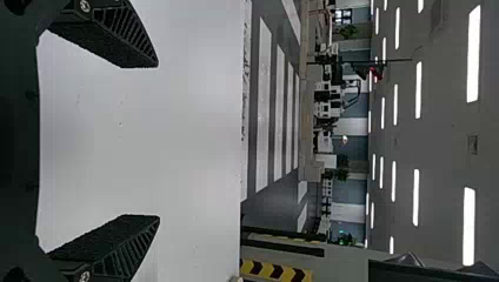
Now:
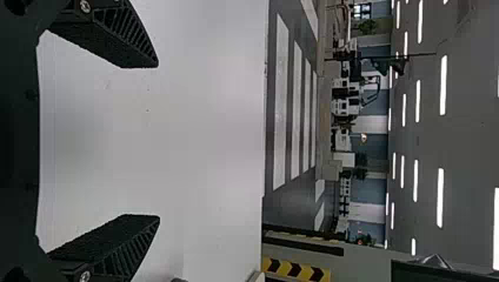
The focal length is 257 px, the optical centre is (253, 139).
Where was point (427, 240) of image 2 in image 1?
[404, 238]
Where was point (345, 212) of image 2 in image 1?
[327, 212]
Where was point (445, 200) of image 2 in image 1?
[420, 199]
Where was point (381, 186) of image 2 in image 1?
[362, 186]
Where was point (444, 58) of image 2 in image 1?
[419, 64]
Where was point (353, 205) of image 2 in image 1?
[335, 205]
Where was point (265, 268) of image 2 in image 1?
[247, 271]
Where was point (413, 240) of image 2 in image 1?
[391, 239]
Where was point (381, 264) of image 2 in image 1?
[360, 264]
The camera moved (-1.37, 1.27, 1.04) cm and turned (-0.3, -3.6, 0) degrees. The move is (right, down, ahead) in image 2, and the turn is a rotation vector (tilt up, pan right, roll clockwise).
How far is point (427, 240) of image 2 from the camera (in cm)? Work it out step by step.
In image 1: (404, 238)
Lens distortion: small
Corrected for the turn = (404, 238) rotated by (0.3, 3.6, 0) degrees = (426, 240)
Parallax in x = 426 − 427 = -1 px, too small to triangulate
Depth by eye ≈ 608.9 cm
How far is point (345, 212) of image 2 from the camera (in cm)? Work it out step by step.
In image 1: (327, 212)
Lens distortion: small
Corrected for the turn = (327, 212) rotated by (0.3, 3.6, 0) degrees = (345, 212)
Parallax in x = 345 − 345 = 0 px, too small to triangulate
Depth by eye ≈ 1189.4 cm
